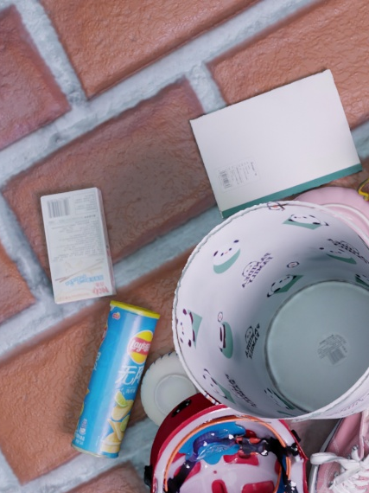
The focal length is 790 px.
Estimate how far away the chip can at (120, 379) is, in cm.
110.5
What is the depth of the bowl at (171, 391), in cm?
109.8
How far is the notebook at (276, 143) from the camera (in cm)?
111.3
